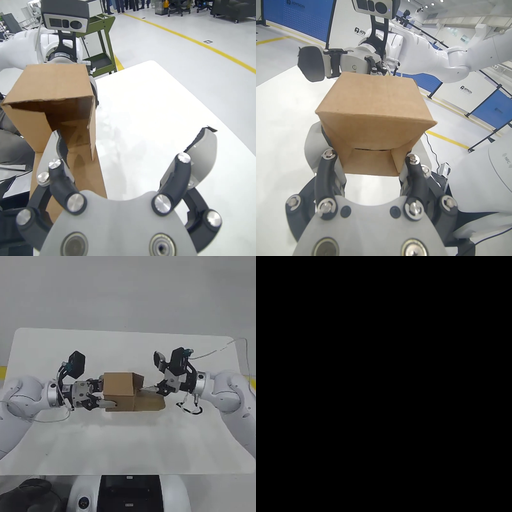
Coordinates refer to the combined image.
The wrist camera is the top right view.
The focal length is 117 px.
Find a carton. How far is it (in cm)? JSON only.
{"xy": [373, 101], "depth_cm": 8.2}
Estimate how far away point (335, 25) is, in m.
2.32
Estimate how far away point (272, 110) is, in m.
0.35
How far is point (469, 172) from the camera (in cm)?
36.8
